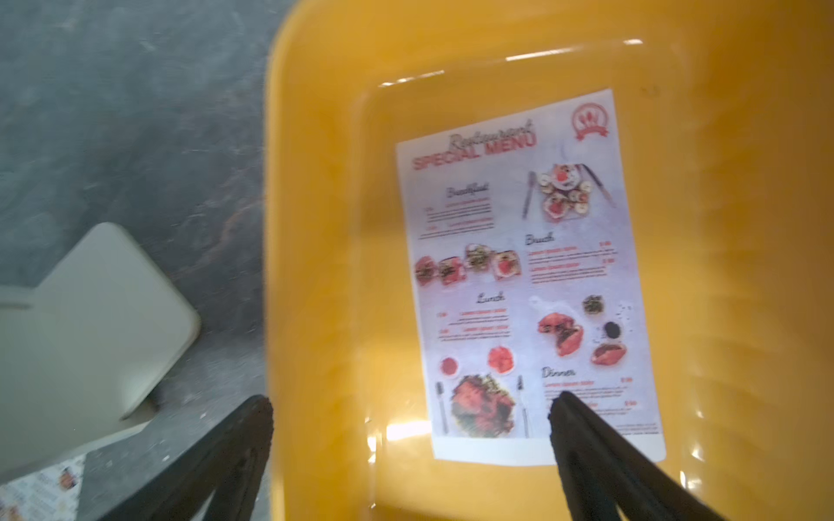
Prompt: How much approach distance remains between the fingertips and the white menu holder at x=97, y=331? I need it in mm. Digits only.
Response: 149

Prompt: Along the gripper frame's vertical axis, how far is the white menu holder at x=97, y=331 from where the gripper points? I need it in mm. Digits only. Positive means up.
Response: -97

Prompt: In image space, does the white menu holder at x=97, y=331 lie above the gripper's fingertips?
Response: yes

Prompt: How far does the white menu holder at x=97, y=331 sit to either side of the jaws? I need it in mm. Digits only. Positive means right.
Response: -296

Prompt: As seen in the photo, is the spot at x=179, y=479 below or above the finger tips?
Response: below

